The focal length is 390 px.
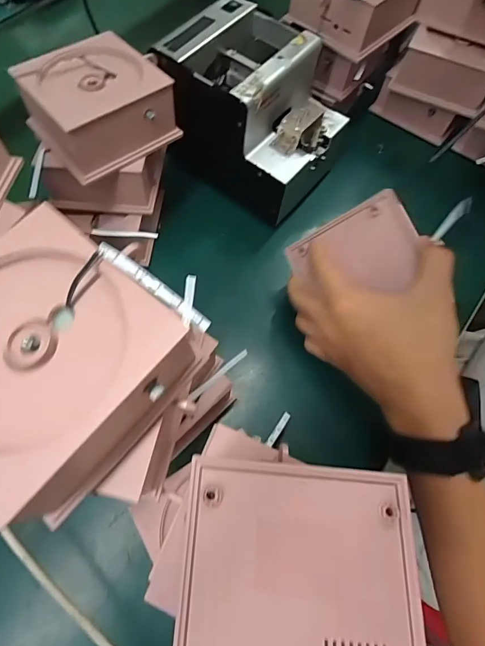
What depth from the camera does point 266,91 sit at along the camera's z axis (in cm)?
34.2

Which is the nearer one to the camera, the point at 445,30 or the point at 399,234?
the point at 399,234

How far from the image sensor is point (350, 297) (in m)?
0.309

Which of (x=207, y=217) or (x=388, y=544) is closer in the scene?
(x=388, y=544)

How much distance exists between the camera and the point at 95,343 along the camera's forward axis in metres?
0.172

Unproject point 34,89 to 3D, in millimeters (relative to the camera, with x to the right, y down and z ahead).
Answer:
(-174, -196, 295)

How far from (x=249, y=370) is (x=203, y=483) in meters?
0.198

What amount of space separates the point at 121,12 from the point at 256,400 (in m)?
0.862

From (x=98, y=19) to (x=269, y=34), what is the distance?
0.567 m

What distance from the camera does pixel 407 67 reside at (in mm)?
440

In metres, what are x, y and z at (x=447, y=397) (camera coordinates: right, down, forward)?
(0.139, 0.049, 0.281)

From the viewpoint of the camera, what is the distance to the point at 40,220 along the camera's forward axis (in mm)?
183

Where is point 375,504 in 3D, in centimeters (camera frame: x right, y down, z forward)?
(6.5, 8.9, 20.8)

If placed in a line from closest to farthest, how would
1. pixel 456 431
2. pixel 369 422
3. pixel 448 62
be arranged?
1. pixel 456 431
2. pixel 369 422
3. pixel 448 62

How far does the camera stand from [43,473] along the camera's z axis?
14.9 centimetres

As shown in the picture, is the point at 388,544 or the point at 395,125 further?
the point at 395,125

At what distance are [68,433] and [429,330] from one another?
244mm

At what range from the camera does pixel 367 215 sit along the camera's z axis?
0.337 m

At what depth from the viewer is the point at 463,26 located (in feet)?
1.355

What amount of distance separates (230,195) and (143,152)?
14.6 cm

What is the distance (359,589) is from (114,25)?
99.7cm

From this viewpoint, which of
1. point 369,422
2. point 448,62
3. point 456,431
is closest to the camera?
point 456,431

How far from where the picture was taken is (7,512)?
0.145 metres
